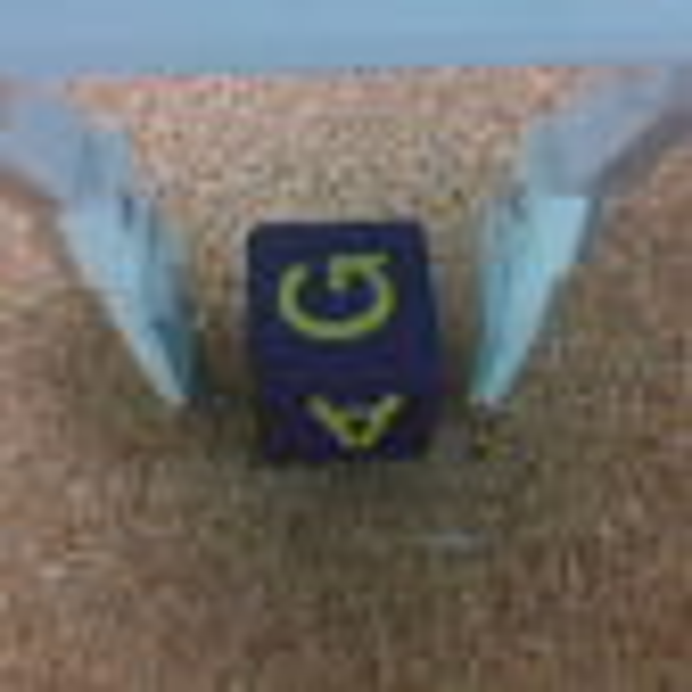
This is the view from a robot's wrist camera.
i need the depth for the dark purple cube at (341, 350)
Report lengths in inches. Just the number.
5.8

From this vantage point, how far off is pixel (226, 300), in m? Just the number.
0.188

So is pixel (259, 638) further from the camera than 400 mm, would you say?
No

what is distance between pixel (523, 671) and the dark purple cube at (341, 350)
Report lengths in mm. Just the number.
66

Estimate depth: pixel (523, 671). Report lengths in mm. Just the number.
155

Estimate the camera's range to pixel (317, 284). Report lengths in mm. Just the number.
154

